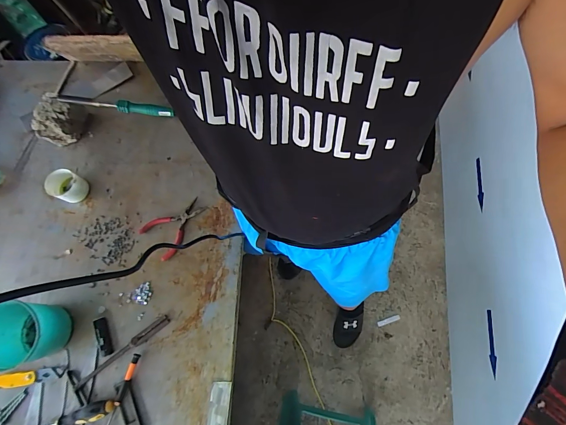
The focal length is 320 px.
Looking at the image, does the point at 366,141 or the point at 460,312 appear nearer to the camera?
the point at 366,141

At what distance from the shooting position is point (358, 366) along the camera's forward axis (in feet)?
4.332

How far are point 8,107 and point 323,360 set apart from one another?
4.380ft

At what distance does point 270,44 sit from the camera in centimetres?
23.0

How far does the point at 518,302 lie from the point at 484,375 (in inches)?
12.10

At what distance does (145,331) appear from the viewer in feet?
2.304

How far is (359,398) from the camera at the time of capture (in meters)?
1.282

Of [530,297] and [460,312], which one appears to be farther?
[460,312]

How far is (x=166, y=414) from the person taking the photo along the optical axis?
2.148 feet

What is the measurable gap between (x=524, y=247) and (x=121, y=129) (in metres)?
1.219

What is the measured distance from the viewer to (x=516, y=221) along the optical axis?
0.998 metres

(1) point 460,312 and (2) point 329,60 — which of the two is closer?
(2) point 329,60

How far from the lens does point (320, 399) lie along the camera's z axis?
1.292 meters

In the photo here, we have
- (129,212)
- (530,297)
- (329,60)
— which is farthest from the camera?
(530,297)

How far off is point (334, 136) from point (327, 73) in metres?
0.061

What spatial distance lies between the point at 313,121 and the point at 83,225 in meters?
0.725

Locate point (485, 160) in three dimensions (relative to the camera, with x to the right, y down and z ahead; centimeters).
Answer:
(78.4, -19.9, 118.3)

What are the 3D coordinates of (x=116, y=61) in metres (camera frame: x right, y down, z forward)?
(-0.457, -0.417, 0.949)

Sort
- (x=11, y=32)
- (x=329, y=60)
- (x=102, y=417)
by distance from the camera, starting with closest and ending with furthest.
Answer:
(x=329, y=60)
(x=102, y=417)
(x=11, y=32)

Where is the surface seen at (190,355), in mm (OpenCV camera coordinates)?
(-190, 298, 682)

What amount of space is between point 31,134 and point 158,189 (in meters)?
0.408

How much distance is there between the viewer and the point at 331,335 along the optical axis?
53.64 inches

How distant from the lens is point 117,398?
66.2 cm
